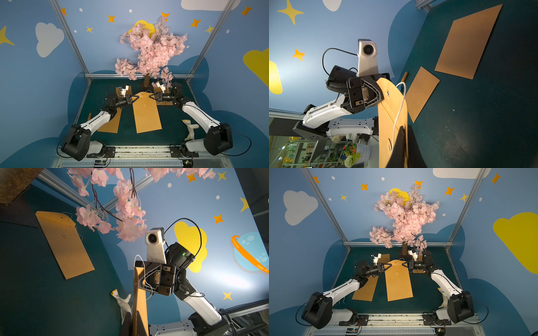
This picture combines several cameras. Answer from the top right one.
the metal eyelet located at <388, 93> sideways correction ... Left by 3 centimeters.
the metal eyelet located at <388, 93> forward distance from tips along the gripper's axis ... 6 centimeters.
